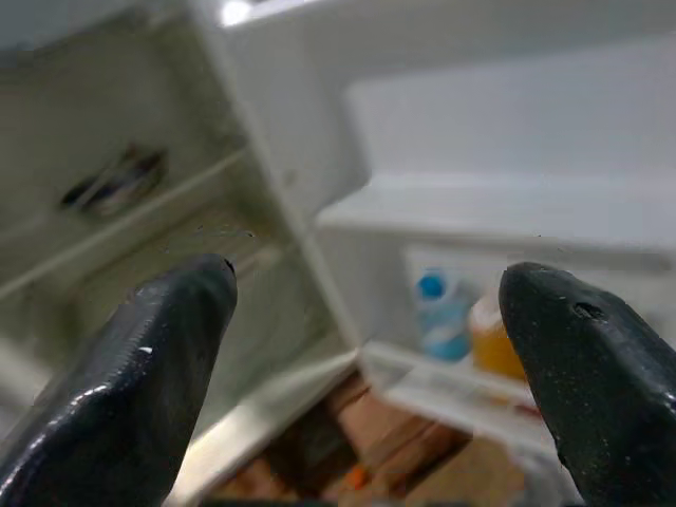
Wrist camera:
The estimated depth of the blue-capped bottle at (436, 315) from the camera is 0.503 meters.
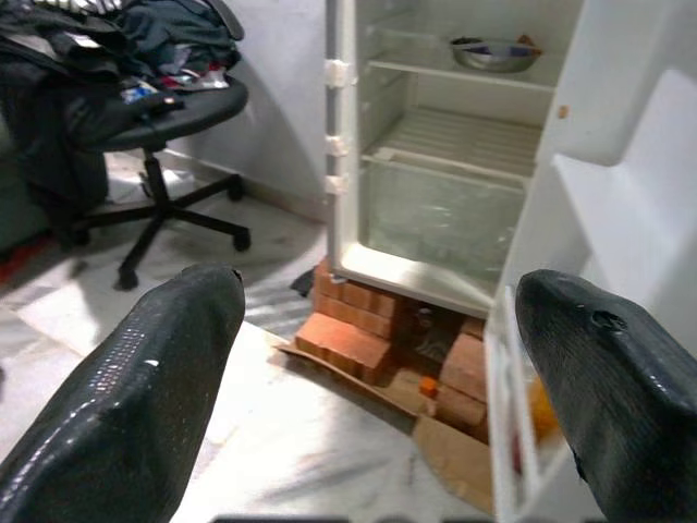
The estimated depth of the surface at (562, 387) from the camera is 0.082 meters.
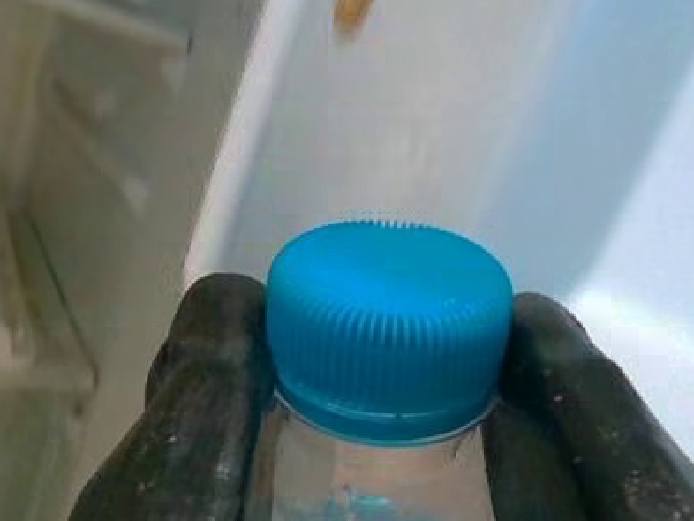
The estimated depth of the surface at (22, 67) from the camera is 0.506 meters.
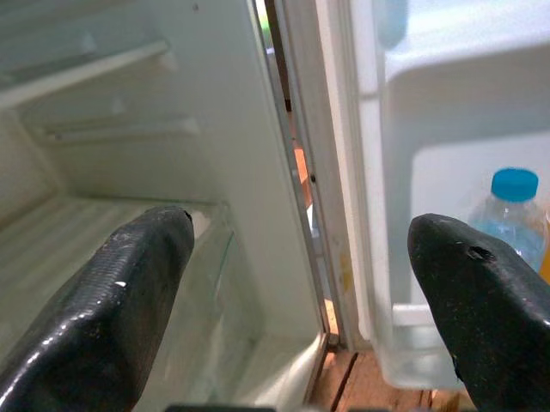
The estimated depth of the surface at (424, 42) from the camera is 0.221 meters.
